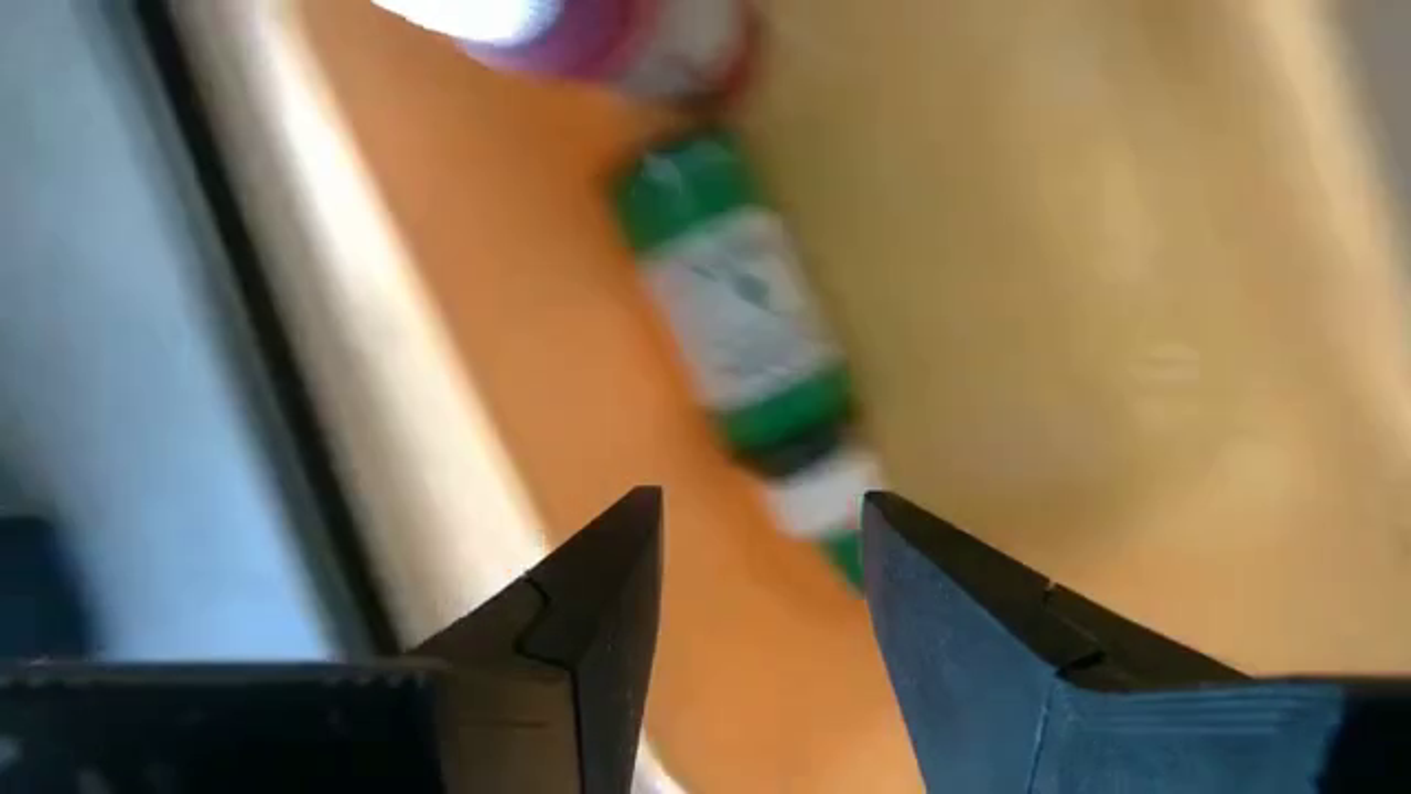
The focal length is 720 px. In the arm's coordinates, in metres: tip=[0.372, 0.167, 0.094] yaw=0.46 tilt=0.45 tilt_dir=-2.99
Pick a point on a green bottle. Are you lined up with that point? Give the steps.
Green bottle: pixel (708, 234)
Spot straight below the gripper: (883, 420)
Error right in the picture ≈ -0.037 m
Error up in the picture ≈ 0.045 m
Picture right, in the arm's axes = (cos(yaw), sin(yaw)) = (cos(0.46), sin(0.46)) = (0.896, 0.444)
Picture up, in the arm's axes = (-sin(yaw), cos(yaw)) = (-0.444, 0.896)
Move = error right × picture right + error up × picture up = -0.037 × (0.896, 0.444) + 0.045 × (-0.444, 0.896) = (-0.053, 0.024) m
Target = tip + move = (0.372, 0.167) + (-0.053, 0.024) = (0.319, 0.191) m
Distance to move = √((-0.053)² + 0.024²) = 0.058 m
Lined up (within 0.02 m)? 0.058 ≥ 0.02, so no
